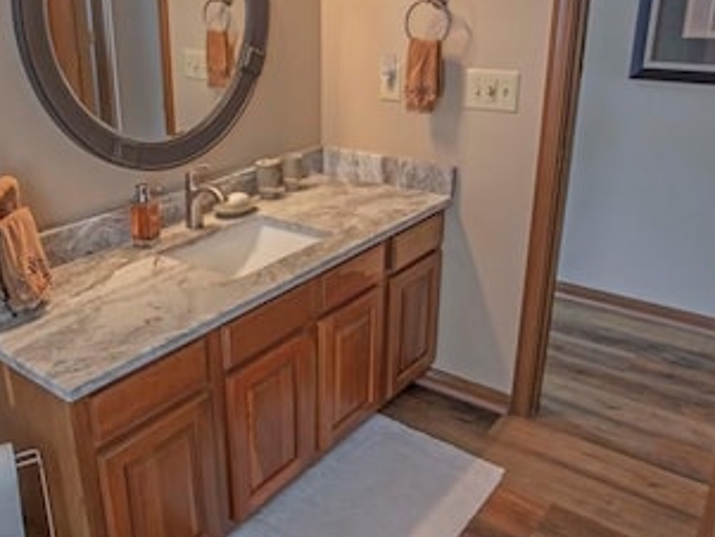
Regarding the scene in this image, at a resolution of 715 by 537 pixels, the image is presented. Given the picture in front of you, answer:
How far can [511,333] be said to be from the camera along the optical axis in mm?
2594

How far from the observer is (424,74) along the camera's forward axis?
2.36m

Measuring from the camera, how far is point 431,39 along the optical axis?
2371 millimetres

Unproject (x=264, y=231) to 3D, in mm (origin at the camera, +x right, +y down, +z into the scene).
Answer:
(-313, -124, 2271)

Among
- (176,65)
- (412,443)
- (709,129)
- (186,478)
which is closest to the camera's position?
(186,478)

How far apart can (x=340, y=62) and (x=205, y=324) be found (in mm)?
1373

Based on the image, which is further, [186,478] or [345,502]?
[345,502]

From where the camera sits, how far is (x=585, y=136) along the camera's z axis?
11.0ft

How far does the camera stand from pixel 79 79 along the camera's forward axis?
179 centimetres

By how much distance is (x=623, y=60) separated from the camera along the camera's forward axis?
3.14 metres

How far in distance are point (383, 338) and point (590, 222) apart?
5.16ft

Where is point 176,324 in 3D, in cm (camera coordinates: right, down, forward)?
(-42, 13, 159)

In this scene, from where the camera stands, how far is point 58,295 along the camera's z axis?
1688 mm

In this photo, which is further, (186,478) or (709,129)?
(709,129)

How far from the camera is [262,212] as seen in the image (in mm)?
2285

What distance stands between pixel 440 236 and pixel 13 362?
1.58m

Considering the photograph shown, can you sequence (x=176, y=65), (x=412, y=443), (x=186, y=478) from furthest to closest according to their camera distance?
(x=412, y=443), (x=176, y=65), (x=186, y=478)

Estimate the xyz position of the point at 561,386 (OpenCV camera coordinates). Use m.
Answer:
(0.80, 0.46, 2.89)

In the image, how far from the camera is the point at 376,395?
2.46m

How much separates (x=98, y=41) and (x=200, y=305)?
0.80 m

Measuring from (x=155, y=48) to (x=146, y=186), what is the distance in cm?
41

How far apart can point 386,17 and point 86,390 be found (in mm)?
1698

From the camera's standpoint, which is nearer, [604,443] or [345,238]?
[345,238]
